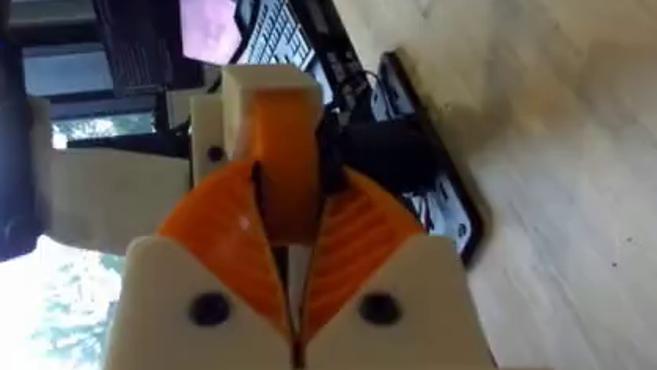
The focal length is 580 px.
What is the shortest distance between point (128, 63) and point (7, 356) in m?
1.816

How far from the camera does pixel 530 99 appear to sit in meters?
0.361

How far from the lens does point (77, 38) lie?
3.350 m

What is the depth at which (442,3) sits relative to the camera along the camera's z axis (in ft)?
1.487

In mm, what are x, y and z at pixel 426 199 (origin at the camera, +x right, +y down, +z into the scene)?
(82, 12, 494)

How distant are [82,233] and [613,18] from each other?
1.028ft

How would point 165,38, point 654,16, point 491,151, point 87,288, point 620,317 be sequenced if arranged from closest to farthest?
1. point 654,16
2. point 620,317
3. point 491,151
4. point 165,38
5. point 87,288

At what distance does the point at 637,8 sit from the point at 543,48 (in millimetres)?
70

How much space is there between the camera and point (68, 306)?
3.292 m

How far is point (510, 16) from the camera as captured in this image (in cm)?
37.1

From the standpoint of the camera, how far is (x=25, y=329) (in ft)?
10.234

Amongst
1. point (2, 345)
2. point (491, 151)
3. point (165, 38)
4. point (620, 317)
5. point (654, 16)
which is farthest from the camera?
point (2, 345)

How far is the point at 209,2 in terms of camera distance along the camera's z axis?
230.3cm

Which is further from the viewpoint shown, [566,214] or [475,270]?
[475,270]

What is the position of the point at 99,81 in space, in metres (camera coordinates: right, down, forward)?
(-1.417, -0.643, 3.440)

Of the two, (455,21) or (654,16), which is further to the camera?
(455,21)

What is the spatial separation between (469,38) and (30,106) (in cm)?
29.9

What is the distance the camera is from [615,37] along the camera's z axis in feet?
0.955

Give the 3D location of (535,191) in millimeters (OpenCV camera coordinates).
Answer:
(127, 4, 366)

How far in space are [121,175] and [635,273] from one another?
0.942 ft

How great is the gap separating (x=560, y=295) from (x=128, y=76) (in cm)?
232.4

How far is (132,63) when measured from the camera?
93.34 inches
